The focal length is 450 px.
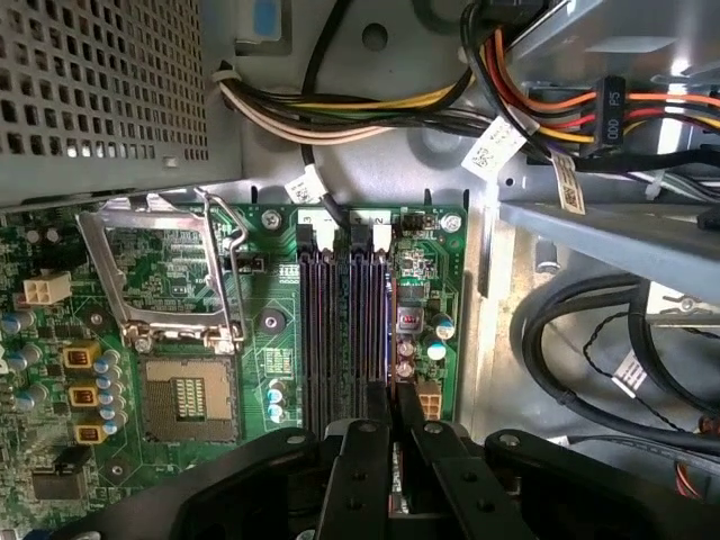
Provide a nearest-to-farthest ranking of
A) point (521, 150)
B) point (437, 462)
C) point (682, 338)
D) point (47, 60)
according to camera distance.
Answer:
point (47, 60) < point (437, 462) < point (521, 150) < point (682, 338)

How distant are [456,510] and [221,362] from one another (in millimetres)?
139

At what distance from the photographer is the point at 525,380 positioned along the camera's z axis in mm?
212

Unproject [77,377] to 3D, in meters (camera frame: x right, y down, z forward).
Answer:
(-0.125, 0.045, 0.193)

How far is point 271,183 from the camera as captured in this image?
0.184m

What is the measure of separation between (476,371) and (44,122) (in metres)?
0.188

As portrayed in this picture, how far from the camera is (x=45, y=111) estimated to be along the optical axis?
7.0 centimetres

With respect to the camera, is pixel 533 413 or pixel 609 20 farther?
pixel 533 413

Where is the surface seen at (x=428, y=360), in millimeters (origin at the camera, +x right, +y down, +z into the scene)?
(29, 37, 193)

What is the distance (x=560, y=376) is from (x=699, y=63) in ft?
0.453

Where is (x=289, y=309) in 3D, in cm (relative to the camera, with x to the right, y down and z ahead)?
(-3.0, 1.5, 18.8)

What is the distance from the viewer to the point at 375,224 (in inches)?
6.55

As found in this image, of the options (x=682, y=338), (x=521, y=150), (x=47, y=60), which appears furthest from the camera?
(x=682, y=338)

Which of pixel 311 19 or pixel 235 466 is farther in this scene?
pixel 311 19

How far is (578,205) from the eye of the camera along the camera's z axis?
142 millimetres

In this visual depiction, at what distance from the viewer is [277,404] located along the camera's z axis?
0.197 meters

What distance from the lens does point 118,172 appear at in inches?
3.56

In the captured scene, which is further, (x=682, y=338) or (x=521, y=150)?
(x=682, y=338)

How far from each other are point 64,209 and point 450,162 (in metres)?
0.156

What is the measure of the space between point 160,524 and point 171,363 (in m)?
0.127

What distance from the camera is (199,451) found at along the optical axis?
20.4 centimetres

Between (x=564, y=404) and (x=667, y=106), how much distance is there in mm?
129

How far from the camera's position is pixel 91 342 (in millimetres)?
188
